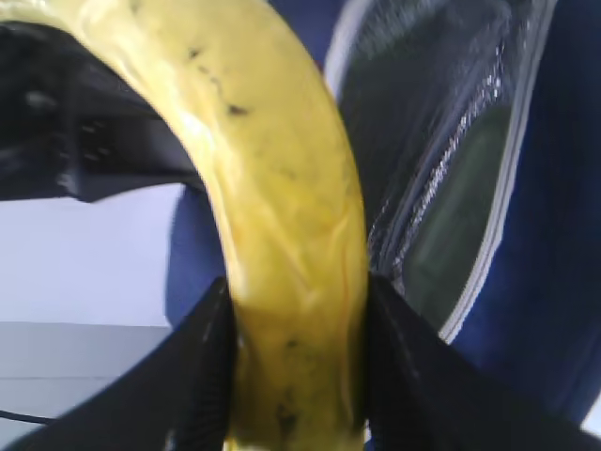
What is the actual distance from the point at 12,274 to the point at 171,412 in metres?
0.69

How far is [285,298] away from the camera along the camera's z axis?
0.09m

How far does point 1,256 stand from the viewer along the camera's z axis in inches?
24.22

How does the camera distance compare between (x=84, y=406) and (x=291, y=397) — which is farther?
(x=291, y=397)

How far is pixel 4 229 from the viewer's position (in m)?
0.59

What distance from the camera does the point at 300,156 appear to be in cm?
9.0

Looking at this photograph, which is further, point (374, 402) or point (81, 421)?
point (374, 402)

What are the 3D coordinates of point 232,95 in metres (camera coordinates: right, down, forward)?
(-0.013, -0.021, 0.087)

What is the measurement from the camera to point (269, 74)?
0.292ft

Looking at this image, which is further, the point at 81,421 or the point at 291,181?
the point at 291,181

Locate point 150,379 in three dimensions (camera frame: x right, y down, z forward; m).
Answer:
(-0.024, 0.027, 0.073)

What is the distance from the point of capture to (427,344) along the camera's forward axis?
84mm

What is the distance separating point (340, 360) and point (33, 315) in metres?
0.72

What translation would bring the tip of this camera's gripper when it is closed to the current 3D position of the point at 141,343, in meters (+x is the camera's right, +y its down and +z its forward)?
(-0.243, 0.179, 0.580)

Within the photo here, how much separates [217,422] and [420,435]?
0.117 feet

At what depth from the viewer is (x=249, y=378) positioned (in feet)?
0.31

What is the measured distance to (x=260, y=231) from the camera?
8.9cm

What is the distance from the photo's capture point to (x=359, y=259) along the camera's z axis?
0.10 metres

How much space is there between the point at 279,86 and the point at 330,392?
6.2 centimetres

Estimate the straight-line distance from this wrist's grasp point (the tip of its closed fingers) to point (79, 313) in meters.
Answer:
0.67

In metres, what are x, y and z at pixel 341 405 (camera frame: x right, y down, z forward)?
(0.008, 0.041, 0.096)

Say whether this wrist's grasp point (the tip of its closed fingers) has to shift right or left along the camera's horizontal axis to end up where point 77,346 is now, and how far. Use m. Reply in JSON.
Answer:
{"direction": "left", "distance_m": 0.326}

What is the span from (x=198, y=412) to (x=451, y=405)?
1.39 inches

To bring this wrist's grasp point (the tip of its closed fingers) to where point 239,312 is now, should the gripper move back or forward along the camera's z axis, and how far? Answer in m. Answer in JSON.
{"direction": "back", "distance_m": 0.024}
